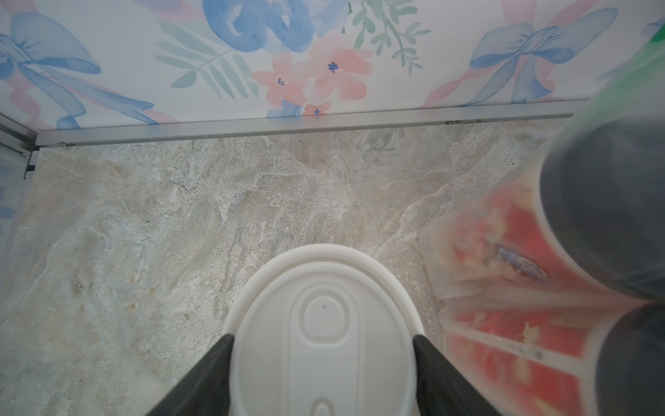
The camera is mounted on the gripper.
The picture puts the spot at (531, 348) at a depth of 5.4 inches.
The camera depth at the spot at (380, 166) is 12.1 inches.
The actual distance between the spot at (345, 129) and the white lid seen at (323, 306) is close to 10.7 inches.
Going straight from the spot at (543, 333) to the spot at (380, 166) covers 8.6 inches.
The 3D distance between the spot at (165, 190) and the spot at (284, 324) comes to 11.2 inches.
